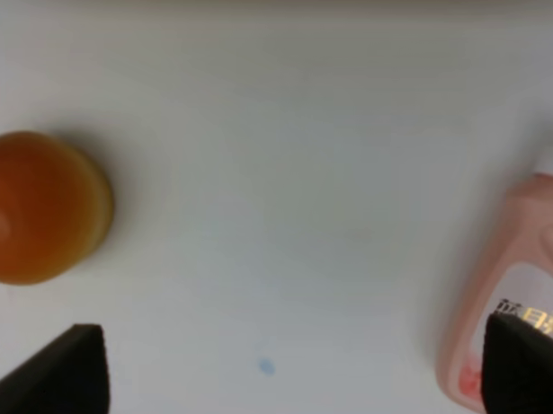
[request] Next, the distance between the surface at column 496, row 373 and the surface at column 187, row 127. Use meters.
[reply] 0.180 m
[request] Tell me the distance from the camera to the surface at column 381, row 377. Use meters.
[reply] 0.244 m
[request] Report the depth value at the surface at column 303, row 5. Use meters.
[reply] 0.248 m
